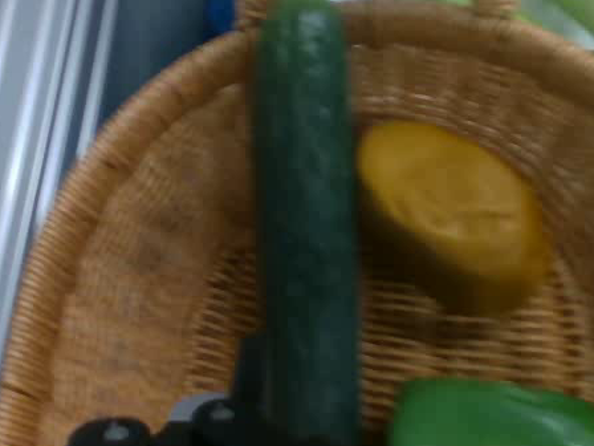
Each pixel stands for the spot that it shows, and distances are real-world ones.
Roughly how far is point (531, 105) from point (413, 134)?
0.054m

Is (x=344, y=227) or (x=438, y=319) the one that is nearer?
(x=344, y=227)

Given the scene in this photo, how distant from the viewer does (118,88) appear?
60.2 centimetres

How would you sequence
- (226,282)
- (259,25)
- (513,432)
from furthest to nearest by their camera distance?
(226,282) > (259,25) > (513,432)

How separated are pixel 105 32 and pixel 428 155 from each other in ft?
1.058

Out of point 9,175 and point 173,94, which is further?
point 9,175

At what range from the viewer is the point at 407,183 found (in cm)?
30.6

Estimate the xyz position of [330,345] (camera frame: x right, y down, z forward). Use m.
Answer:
(0.012, 0.045, 0.292)

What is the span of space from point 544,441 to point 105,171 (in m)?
0.195

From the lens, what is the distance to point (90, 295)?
1.109ft

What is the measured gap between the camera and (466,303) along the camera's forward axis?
1.047 feet

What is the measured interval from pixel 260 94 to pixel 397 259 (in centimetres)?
8.9

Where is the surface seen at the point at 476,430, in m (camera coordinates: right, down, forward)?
(0.060, 0.069, 0.269)

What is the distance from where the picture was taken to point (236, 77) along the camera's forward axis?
0.333m

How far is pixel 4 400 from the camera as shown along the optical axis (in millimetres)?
304

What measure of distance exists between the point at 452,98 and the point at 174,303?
0.152 meters

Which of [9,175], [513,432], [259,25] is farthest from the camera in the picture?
[9,175]

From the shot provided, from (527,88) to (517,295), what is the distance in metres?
0.085

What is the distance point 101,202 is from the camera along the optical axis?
1.094 feet

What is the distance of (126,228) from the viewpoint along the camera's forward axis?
345mm

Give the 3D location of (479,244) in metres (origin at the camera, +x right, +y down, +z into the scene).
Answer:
(0.067, 0.008, 0.296)

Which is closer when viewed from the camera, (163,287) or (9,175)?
(163,287)

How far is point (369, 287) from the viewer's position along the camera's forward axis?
0.357 m
